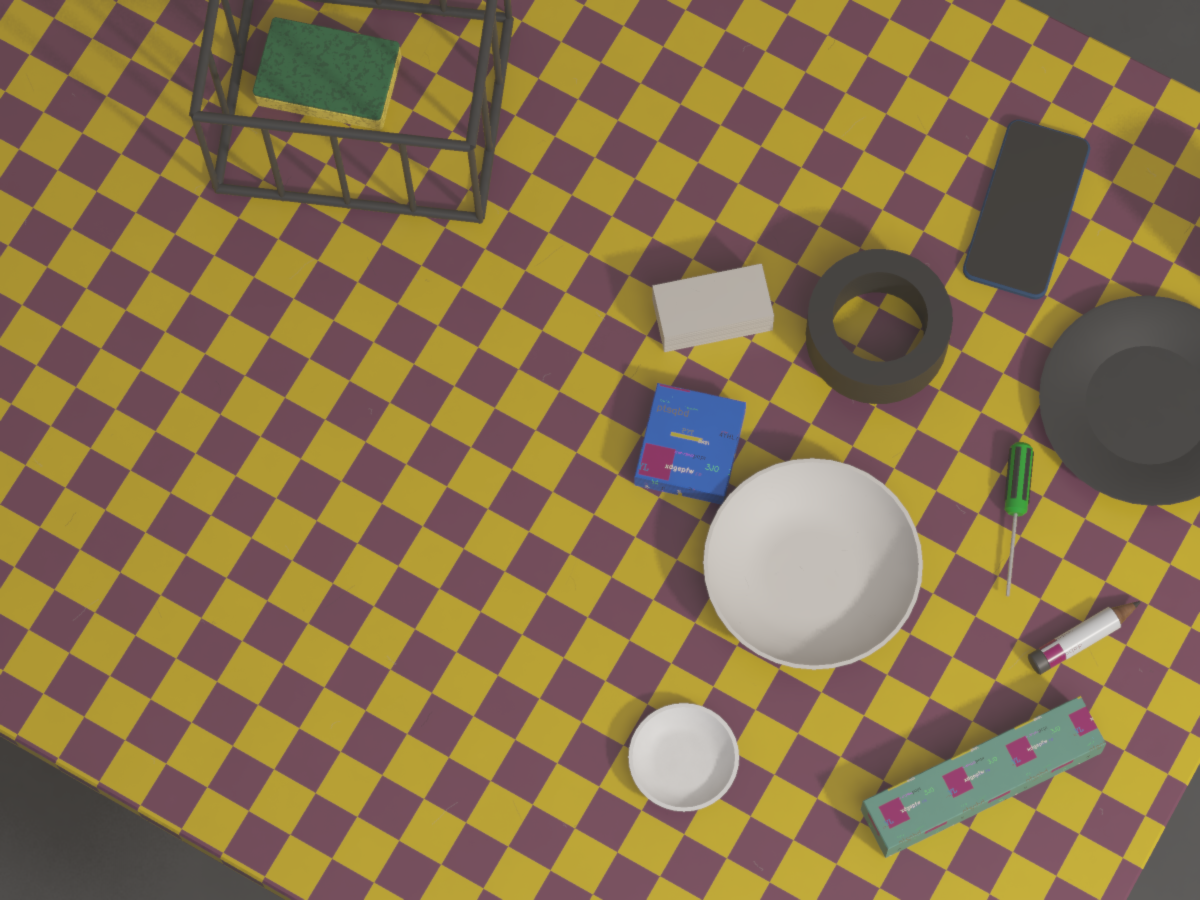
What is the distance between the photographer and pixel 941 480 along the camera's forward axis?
292.4cm

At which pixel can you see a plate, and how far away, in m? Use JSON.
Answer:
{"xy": [1128, 399], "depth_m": 2.938}

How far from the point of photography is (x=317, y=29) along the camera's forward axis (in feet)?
9.911

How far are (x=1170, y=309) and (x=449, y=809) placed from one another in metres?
0.706

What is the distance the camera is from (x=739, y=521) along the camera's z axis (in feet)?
9.505

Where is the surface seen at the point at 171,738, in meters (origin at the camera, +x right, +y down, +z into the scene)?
(-0.337, 0.227, 2.870)

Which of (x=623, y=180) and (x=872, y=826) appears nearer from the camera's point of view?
(x=872, y=826)

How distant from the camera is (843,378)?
2908 mm

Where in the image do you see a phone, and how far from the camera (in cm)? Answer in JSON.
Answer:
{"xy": [1026, 209], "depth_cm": 298.3}

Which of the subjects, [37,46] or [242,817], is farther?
[37,46]

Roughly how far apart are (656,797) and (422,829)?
184mm

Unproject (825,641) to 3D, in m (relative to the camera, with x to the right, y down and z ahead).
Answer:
(0.177, 0.151, 2.876)

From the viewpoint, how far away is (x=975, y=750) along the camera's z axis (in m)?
2.821

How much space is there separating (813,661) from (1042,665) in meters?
0.180

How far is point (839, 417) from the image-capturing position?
2.941 meters

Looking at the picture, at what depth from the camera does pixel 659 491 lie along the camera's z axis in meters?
2.925

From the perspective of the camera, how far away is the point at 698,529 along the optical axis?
9.563 ft

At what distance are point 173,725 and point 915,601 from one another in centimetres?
59.1
